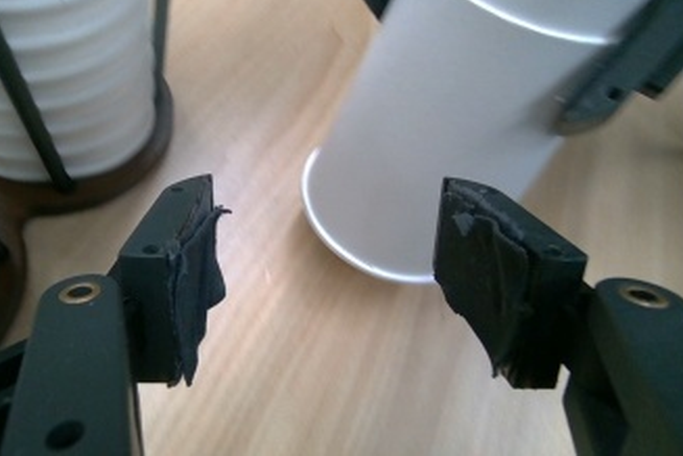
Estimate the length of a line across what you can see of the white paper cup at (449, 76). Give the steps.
Physical size ≈ 6.3 cm
Edge pixels: (380, 30), (555, 148)
Size in pixels = √((555 - 380)² + (148 - 30)²) = 211 px
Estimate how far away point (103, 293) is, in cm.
6.9
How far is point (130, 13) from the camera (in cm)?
15.5
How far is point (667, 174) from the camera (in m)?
0.294
